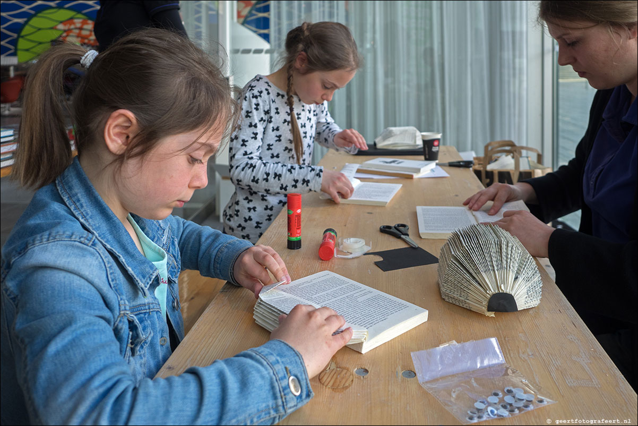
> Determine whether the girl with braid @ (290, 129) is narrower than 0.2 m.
no
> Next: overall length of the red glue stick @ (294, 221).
That's around 0.10 m.
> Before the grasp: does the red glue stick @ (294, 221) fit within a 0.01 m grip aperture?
no
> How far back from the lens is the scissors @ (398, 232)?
The depth is 1.67 m.
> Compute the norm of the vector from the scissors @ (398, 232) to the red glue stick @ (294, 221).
Best guess: 0.22 m.
